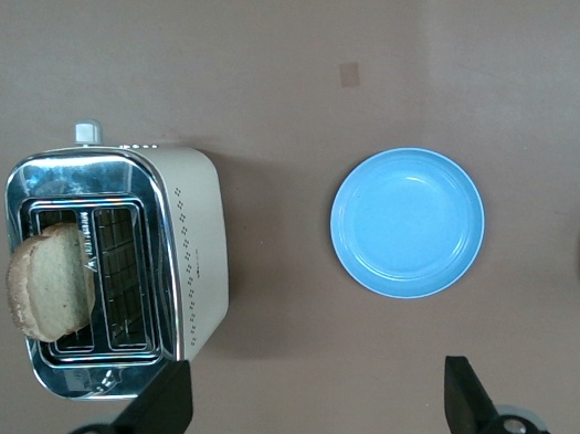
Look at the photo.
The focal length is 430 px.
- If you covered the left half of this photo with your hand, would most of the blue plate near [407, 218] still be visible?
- Yes
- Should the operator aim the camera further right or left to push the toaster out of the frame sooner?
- Right
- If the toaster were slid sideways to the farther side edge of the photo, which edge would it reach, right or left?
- Right
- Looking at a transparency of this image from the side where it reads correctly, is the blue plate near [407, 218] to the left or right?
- Right
